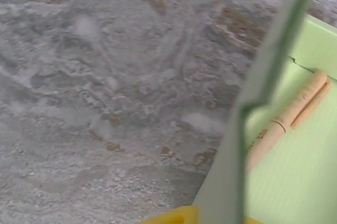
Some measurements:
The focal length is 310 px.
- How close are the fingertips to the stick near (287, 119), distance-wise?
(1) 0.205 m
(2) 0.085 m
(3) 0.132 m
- 3
